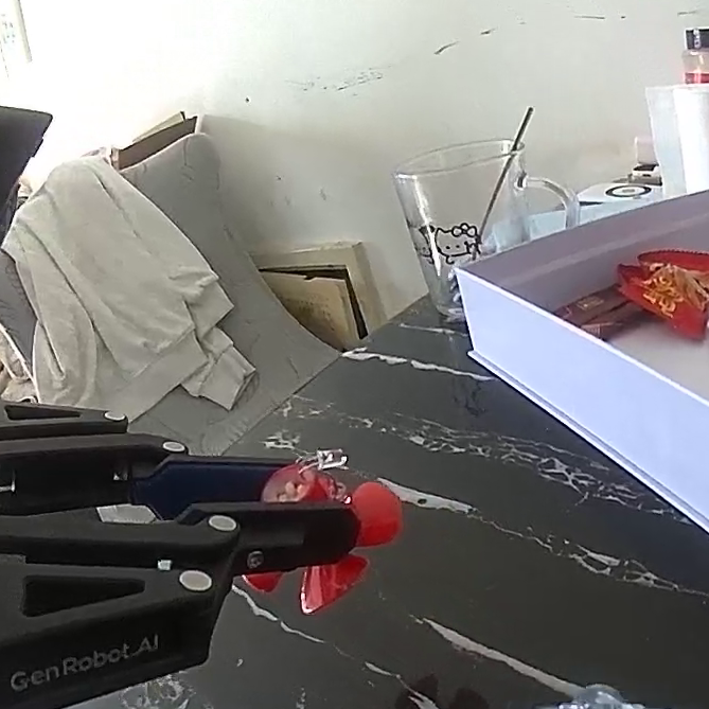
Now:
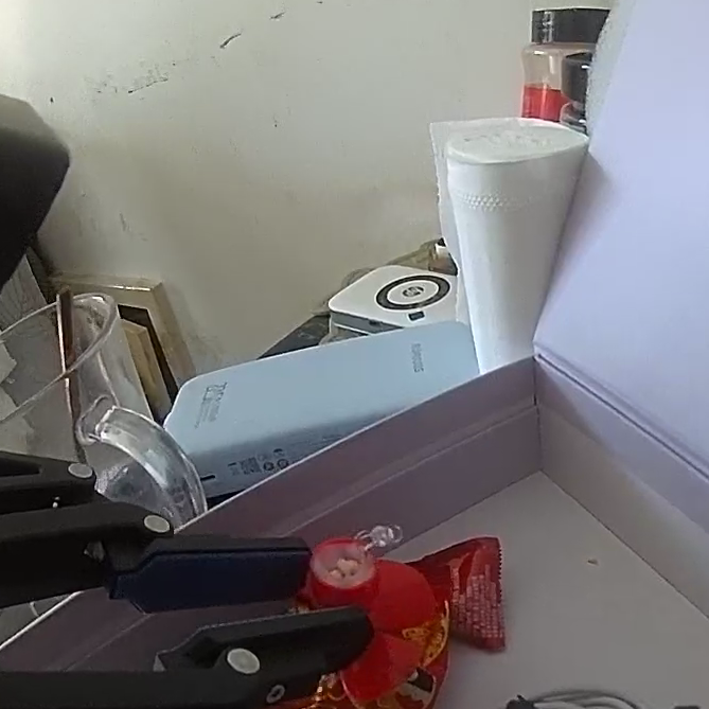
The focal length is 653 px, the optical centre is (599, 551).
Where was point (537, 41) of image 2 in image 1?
[691, 48]
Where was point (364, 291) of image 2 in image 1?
[594, 192]
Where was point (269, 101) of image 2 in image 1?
[480, 91]
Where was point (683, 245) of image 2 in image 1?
out of view
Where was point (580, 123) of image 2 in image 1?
out of view
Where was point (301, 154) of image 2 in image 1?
[508, 128]
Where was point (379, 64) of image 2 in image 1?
[571, 65]
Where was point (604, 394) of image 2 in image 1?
out of view
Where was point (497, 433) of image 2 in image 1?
out of view
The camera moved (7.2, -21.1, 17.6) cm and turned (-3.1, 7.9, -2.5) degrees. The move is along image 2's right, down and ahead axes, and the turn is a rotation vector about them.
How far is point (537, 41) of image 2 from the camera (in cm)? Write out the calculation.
Match in image 1: (691, 48)
Lens distortion: too large to triangulate
Depth ≈ 25.8 cm
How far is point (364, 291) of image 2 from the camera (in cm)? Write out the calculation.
Match in image 1: (594, 192)
Lens distortion: too large to triangulate
Depth ≈ 33.5 cm
